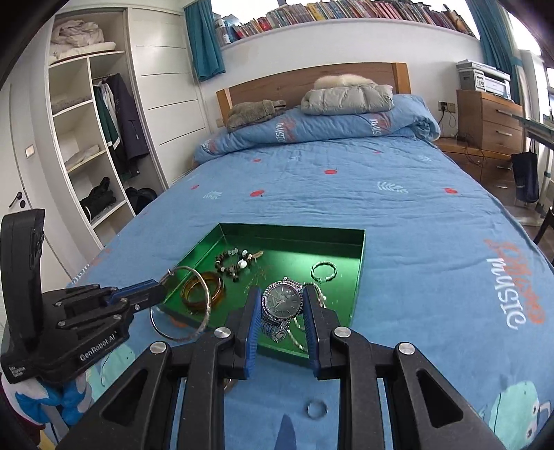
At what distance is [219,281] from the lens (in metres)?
0.323

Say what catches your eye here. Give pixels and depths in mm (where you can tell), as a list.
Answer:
- silver watch (282, 301): 122 mm
- silver bangle (204, 308)

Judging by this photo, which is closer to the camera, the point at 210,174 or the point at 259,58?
the point at 210,174

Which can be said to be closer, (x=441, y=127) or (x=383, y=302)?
(x=383, y=302)

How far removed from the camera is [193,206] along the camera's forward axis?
0.660 metres

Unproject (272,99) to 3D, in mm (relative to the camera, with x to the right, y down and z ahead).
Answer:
(-77, -1091, 1454)

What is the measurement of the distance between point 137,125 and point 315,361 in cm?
166.2

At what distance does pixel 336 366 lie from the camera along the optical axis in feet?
0.202

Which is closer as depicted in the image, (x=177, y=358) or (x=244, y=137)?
(x=177, y=358)

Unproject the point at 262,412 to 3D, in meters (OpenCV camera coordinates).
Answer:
(-0.020, 0.182, 0.164)

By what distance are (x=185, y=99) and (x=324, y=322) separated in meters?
2.018

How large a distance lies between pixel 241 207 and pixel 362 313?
427 millimetres

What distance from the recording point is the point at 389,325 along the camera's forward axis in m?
0.218

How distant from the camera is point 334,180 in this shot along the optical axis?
0.605 metres

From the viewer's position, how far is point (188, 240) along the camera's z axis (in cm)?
48.2

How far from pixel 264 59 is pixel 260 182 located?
1391 millimetres

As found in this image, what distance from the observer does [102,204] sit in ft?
3.295

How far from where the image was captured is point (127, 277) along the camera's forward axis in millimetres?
411
